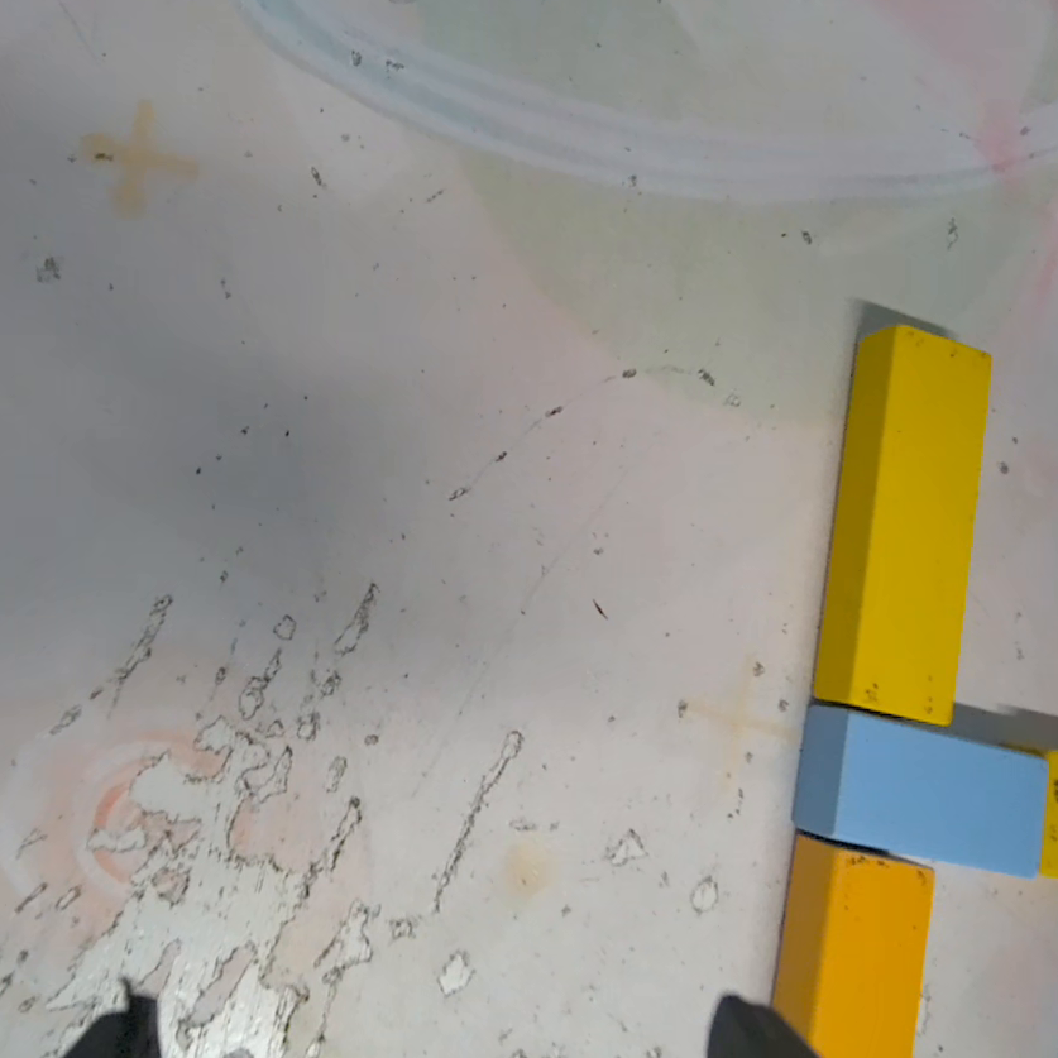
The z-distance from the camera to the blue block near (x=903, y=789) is 20.2 centimetres.
